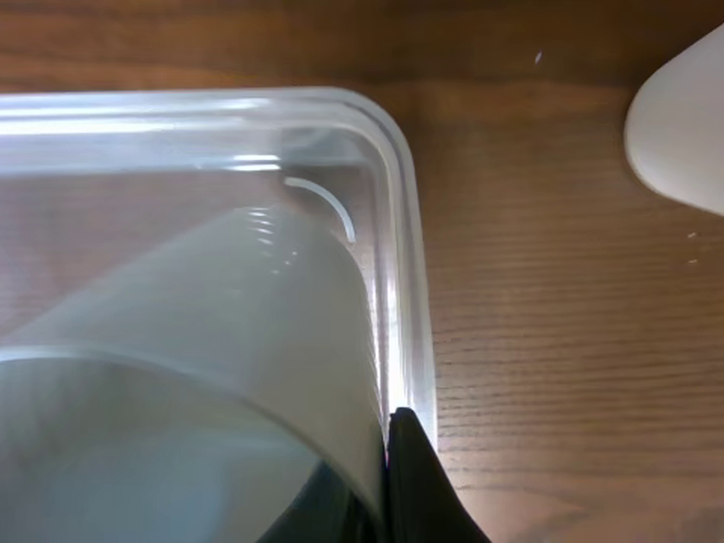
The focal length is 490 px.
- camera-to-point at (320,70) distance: 19.8 centimetres.
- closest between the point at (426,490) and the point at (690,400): The point at (426,490).
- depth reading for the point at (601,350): 21.4 centimetres.
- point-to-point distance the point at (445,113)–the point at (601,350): 12.4 centimetres.
